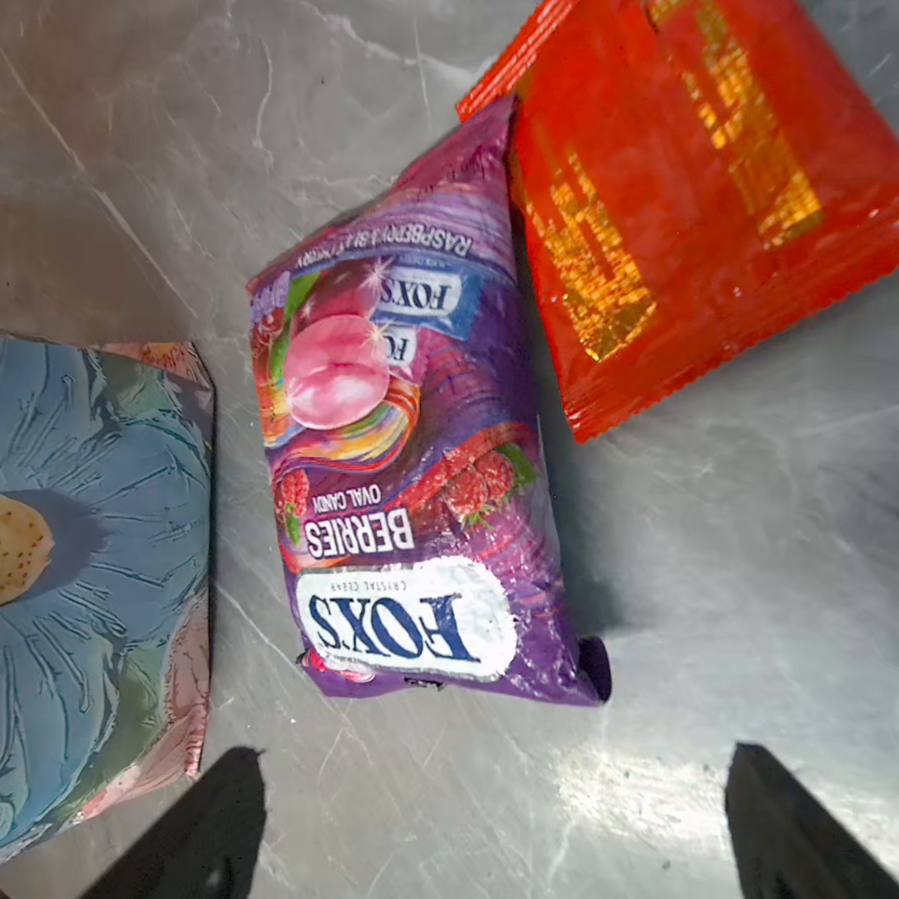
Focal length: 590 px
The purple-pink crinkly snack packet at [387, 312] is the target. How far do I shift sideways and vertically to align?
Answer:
left: 2.7 cm / up: 4.5 cm
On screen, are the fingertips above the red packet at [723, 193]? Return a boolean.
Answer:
false
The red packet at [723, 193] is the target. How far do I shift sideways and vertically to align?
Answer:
right: 5.1 cm / up: 7.6 cm
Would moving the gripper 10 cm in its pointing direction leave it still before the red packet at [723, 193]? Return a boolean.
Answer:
false
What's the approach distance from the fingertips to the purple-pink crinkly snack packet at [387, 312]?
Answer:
approx. 9.8 cm
